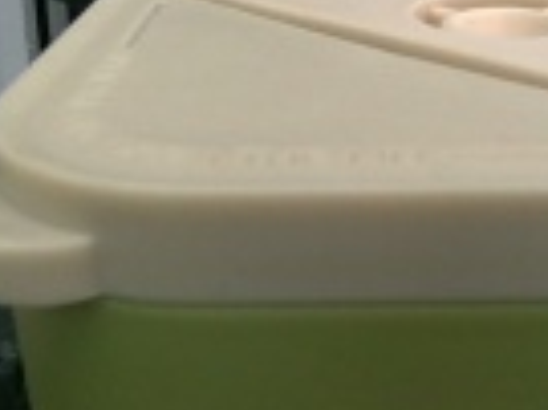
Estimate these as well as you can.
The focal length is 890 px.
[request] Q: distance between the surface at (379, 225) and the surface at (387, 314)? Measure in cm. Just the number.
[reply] 0.6
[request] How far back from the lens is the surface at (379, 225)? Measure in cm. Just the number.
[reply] 5.1
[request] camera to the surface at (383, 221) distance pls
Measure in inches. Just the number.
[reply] 2.0
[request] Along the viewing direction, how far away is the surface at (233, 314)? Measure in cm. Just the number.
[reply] 5.4
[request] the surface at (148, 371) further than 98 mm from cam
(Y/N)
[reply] N
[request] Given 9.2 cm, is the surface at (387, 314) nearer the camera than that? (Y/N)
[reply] Y
